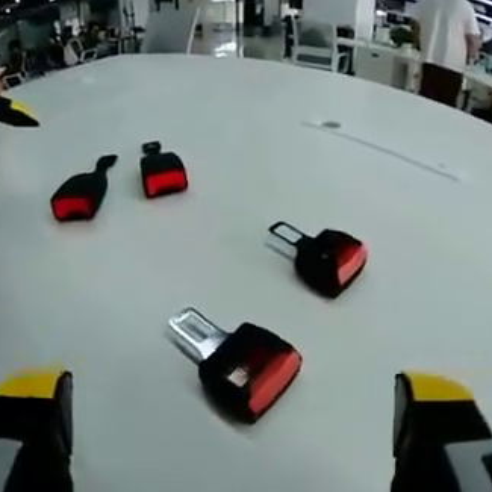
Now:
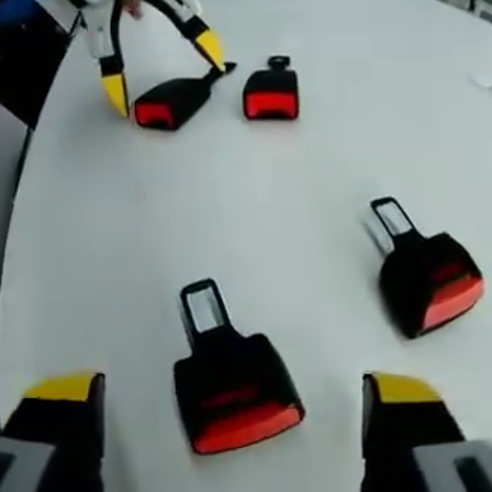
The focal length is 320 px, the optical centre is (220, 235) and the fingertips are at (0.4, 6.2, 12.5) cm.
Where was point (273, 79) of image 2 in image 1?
[158, 162]
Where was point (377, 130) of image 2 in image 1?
[250, 182]
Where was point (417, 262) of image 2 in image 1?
[317, 250]
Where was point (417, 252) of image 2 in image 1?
[314, 245]
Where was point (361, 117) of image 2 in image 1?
[234, 176]
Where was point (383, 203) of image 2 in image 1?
[278, 226]
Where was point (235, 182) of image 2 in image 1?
[161, 245]
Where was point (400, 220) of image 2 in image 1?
[293, 233]
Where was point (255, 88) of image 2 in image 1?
[149, 171]
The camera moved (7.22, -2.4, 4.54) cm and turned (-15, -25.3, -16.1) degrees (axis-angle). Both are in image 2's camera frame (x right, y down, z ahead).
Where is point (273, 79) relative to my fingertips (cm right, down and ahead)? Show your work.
Match in image 1: (158, 162)
Lens distortion: too large to triangulate
Depth by eye: about 26.8 cm
Right of the camera: about 4.9 cm
Down from the camera: about -14.4 cm
Offset = (right, down, depth) - fingertips = (4.9, -14.4, 26.8) - (0.4, 6.2, 12.5) = (4.5, -20.6, 14.3) cm
Between the fingers? no
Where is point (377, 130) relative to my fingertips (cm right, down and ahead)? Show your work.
Match in image 1: (250, 182)
Lens distortion: too large to triangulate
Depth by eye: about 24.6 cm
Right of the camera: about 13.8 cm
Down from the camera: about -9.2 cm
Offset = (right, down, depth) - fingertips = (13.8, -9.2, 24.6) - (0.4, 6.2, 12.5) = (13.4, -15.4, 12.1) cm
Between the fingers? no
